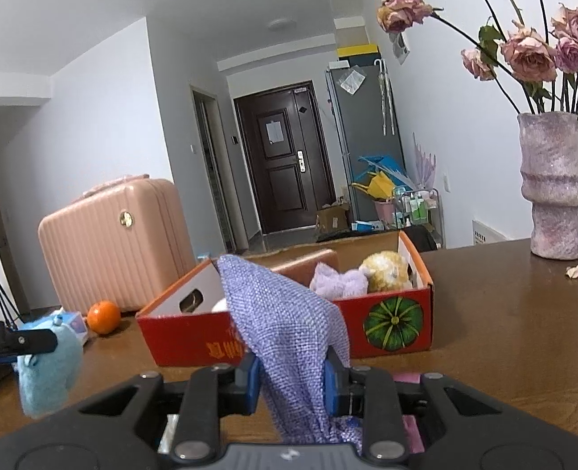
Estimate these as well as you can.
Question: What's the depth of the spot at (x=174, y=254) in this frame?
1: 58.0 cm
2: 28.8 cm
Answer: 1

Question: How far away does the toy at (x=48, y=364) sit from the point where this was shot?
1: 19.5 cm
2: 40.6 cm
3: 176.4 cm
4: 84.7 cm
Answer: 1

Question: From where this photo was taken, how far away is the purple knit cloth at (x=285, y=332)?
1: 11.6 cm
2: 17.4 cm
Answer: 1

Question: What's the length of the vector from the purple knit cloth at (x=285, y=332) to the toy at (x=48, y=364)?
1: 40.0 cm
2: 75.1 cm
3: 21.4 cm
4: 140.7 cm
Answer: 3

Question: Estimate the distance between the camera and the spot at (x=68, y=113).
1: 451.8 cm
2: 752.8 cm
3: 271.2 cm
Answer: 3

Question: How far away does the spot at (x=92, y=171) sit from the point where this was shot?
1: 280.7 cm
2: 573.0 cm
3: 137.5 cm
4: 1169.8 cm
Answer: 1

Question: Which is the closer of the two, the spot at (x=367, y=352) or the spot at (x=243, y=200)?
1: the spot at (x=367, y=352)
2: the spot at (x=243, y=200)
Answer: 1

